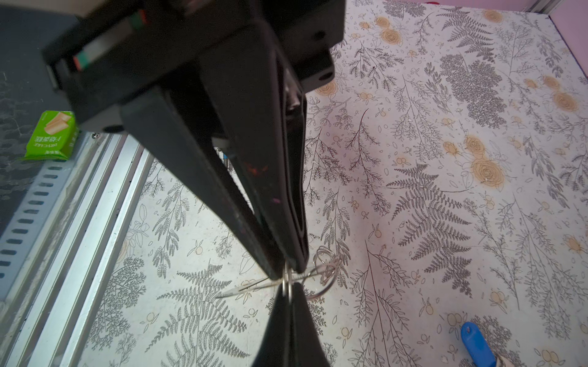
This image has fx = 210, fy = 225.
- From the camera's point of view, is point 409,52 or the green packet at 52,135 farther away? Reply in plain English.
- Point 409,52, I'd say.
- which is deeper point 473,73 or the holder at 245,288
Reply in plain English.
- Farther: point 473,73
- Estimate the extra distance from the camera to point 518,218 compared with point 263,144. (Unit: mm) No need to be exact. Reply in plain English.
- Just about 205 millimeters.
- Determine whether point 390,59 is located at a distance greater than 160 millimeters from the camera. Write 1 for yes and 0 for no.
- 1
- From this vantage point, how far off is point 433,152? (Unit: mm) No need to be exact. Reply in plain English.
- Approximately 301 millimeters.
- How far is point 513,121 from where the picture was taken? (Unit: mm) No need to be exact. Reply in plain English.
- Roughly 328 millimeters.
